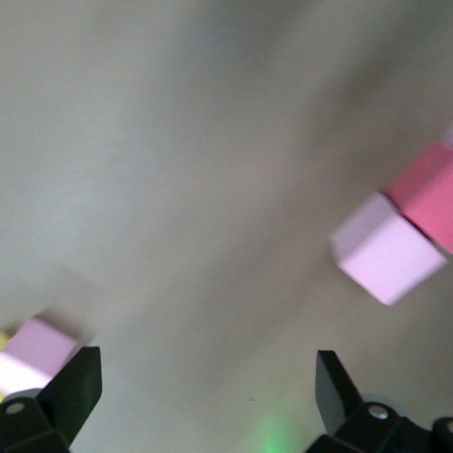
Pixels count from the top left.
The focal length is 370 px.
1. In image coordinates, must the small matte pink foam cube located at (39, 349) move up or down to reach the pink block located at (381, 250)?
up
2. To bring the pink block located at (381, 250) to the small matte pink foam cube located at (39, 349), should the robot move it toward the left or the right side of the image?
left
3. Quick check: if the gripper pushes 20 inches straight ahead, do the fingertips stop short of the small matte pink foam cube located at (39, 349)? (yes/no)
no
